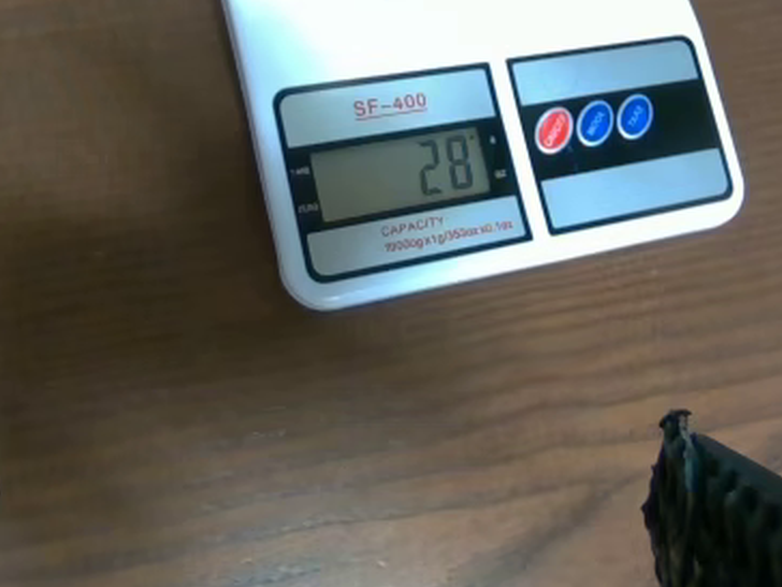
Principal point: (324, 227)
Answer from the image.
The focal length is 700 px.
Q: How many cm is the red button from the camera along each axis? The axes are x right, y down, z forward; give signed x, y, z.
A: [7.1, -3.2, 21.3]
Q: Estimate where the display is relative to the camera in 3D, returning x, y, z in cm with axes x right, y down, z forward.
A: [2.7, -1.6, 20.2]
